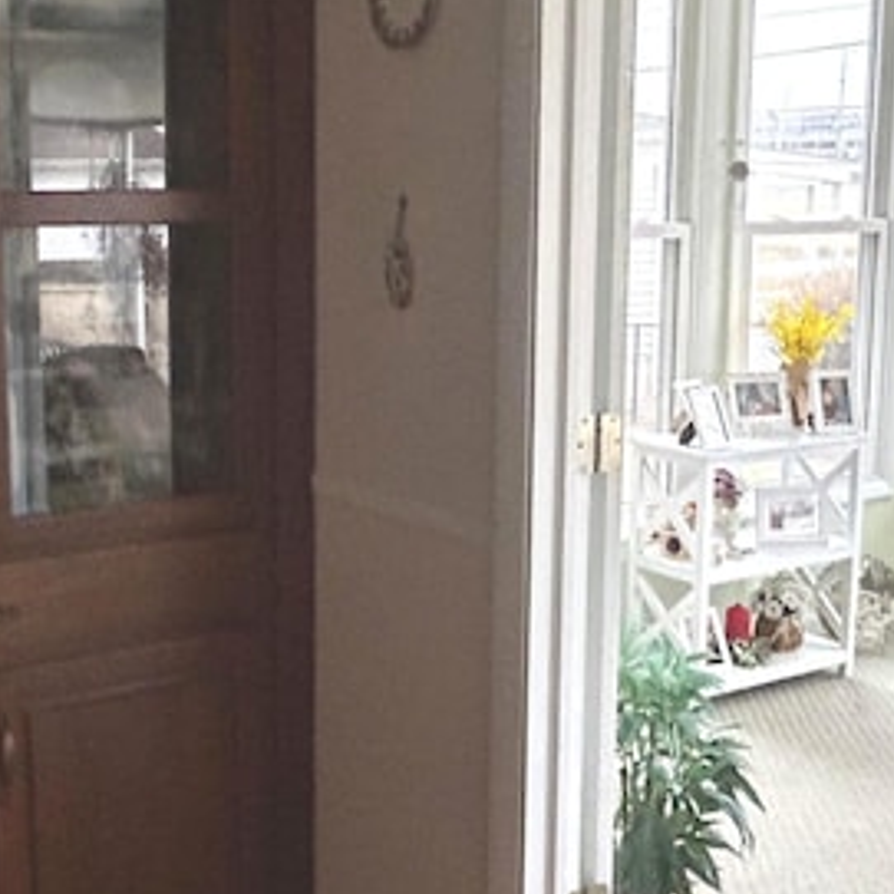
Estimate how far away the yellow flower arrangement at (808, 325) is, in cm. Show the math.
Edges: (764, 324), (852, 324)
True size ≈ 24.9 cm
Apparent size = 852 − 764 = 88 px
Focal length ≈ 1450 px
Distance from the camera = focal length × true size / apparent size = 1450 × 24.9 / 88 = 410.3 cm
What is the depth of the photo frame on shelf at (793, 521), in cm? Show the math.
Edges: (757, 519), (820, 519)
True size ≈ 17.7 cm
Apparent size = 820 − 757 = 63 px
Distance from the camera = focal length × true size / apparent size = 1450 × 17.7 / 63 = 407.4 cm
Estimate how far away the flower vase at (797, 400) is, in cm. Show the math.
Edges: (798, 360), (804, 431)
True size ≈ 20.3 cm
Apparent size = √((804 − 798)² + (431 − 360)²) = 71 px
Distance from the camera = focal length × true size / apparent size = 1450 × 20.3 / 71 = 414.6 cm
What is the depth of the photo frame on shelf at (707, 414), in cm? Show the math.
Edges: (704, 380), (705, 446)
True size ≈ 18.5 cm
Apparent size = √((705 − 704)² + (446 − 380)²) = 66 px
Distance from the camera = focal length × true size / apparent size = 1450 × 18.5 / 66 = 406.4 cm
